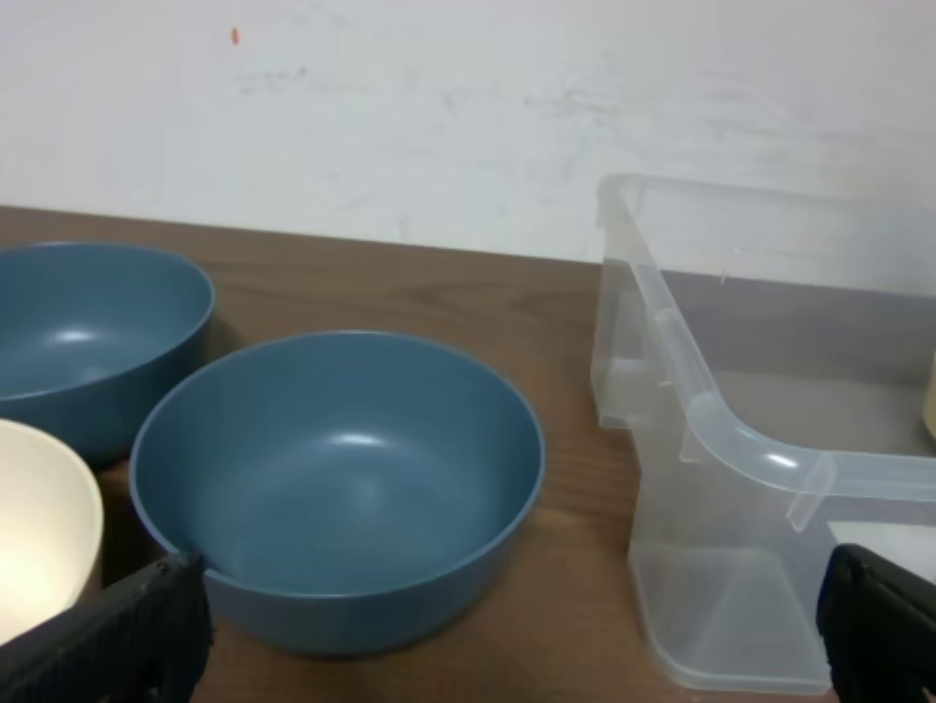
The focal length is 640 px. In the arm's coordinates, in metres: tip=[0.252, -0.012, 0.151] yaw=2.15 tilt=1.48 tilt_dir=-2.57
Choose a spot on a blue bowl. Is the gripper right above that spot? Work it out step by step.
Blue bowl: at (44, 336)
Where the gripper would land: below the image
Error right in the image: about -0.267 m
Error up in the image: about 0.279 m
Image right, in the arm's axes = (cos(yaw), sin(yaw)) = (cos(2.15), sin(2.15)) = (-0.547, 0.837)
Image up, in the arm's axes = (-sin(yaw), cos(yaw)) = (-0.837, -0.547)
Move = error right * image right + error up * image up = -0.267 * (-0.547, 0.837) + 0.279 * (-0.837, -0.547) = (-0.087, -0.376) m
Target = tip + move = (0.252, -0.012) + (-0.087, -0.376) = (0.165, -0.388) m
Length of the move = sqrt((-0.087)^2 + (-0.376)^2) = 0.386 m
Lined up (within 0.02 m)? 0.386 >= 0.02, so no
